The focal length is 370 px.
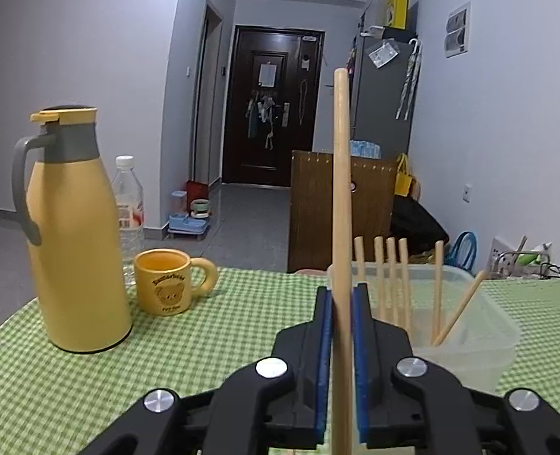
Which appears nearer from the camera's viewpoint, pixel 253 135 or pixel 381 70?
pixel 381 70

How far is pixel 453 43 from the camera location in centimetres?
200.1

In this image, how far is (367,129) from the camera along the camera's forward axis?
298.6 centimetres

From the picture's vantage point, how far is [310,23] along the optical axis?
4.237 metres

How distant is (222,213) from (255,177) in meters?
1.402

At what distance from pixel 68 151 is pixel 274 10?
469.4 centimetres

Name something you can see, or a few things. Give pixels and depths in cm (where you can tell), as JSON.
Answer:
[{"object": "clear water bottle", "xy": [129, 209]}, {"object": "yellow mug", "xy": [165, 283], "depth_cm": 54.4}, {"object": "green checked tablecloth", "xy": [46, 375], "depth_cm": 37.8}, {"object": "clear plastic tub", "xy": [480, 341]}, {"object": "yellow jug", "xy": [73, 233], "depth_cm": 39.6}]

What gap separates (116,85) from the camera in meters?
2.465

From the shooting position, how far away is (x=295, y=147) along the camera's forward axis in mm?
4749

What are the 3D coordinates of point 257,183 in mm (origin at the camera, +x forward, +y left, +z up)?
(4915, 305, 583)

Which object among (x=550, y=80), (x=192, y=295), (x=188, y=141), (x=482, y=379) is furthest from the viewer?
(x=188, y=141)

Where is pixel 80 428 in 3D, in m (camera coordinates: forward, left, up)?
(0.315, 0.229, -0.220)

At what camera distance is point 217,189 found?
4620 mm

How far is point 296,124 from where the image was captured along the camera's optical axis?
4654 millimetres

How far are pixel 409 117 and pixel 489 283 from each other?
100.04 inches

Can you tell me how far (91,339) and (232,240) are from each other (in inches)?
100.08

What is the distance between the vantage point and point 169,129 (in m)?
2.745

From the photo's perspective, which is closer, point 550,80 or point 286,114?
point 550,80
